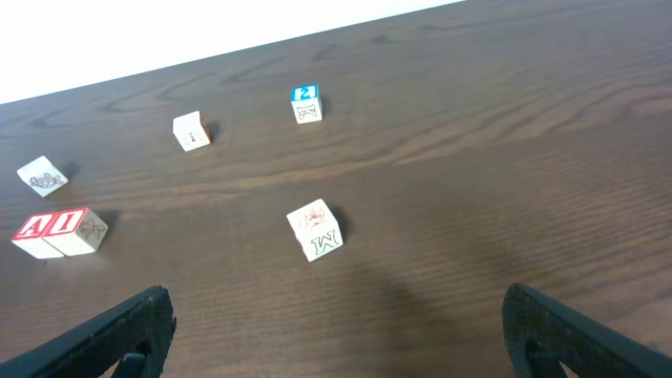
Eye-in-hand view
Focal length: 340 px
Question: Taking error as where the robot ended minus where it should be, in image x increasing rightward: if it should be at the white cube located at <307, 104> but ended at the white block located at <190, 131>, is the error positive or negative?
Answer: Negative

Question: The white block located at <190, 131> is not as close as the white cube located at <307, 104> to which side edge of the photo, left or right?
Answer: Right

